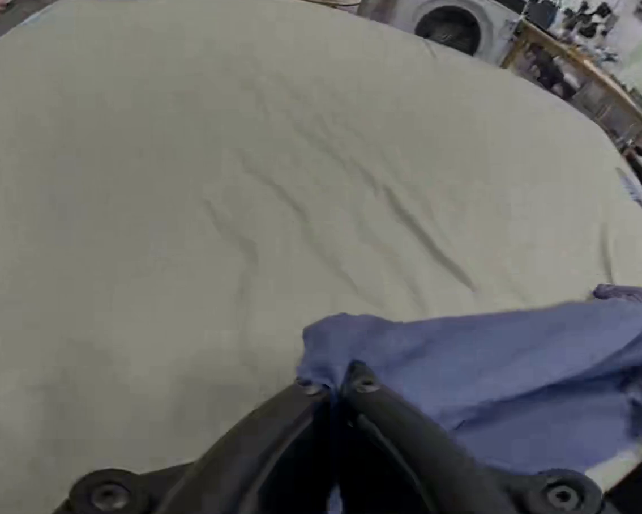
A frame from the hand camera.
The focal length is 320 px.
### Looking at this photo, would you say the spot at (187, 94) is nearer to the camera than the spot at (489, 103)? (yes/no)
Yes.

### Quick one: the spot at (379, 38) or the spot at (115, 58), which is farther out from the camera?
spot at (379, 38)

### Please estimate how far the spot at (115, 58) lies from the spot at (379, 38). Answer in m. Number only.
0.617

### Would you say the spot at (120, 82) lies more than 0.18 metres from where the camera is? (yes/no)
Yes.

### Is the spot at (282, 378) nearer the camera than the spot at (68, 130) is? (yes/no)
Yes.

